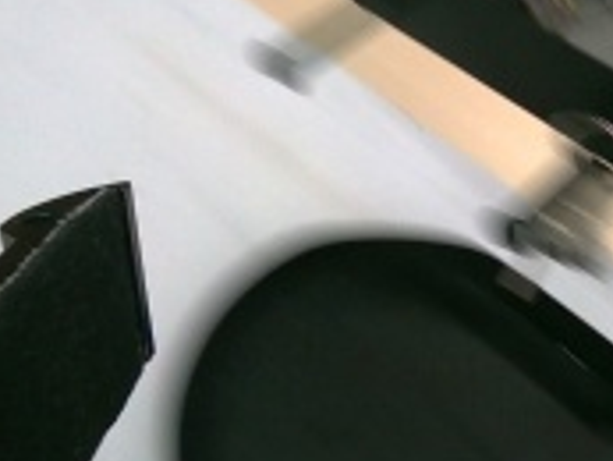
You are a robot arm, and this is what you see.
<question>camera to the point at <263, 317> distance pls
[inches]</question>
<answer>The camera is separated from the point at <263, 317> by 13.4 in.</answer>
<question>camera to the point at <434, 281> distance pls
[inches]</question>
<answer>The camera is separated from the point at <434, 281> by 13.2 in.</answer>
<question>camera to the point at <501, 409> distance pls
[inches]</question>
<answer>The camera is separated from the point at <501, 409> by 12.1 in.</answer>
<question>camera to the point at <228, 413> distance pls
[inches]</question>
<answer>The camera is separated from the point at <228, 413> by 12.7 in.</answer>
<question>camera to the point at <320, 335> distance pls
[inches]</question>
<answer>The camera is separated from the point at <320, 335> by 13.2 in.</answer>
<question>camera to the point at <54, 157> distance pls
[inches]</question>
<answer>The camera is separated from the point at <54, 157> by 15.9 in.</answer>
